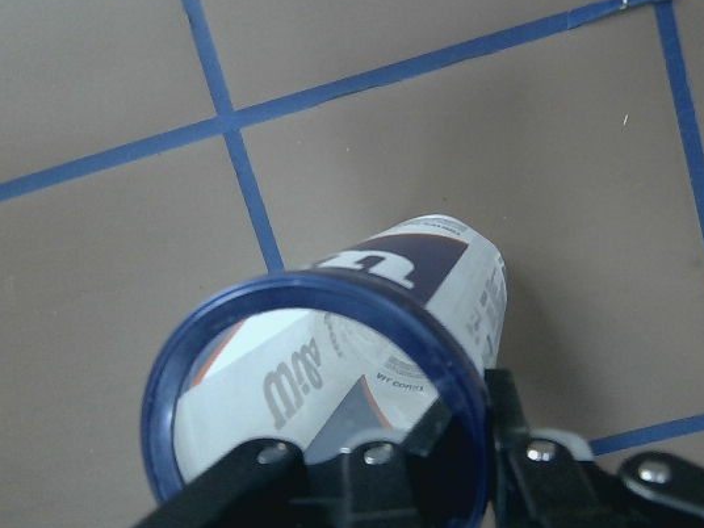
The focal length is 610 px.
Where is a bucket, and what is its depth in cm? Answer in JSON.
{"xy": [329, 356], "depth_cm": 19.5}
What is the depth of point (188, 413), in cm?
15.3
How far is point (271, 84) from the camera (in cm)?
33.8
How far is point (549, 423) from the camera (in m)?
0.358
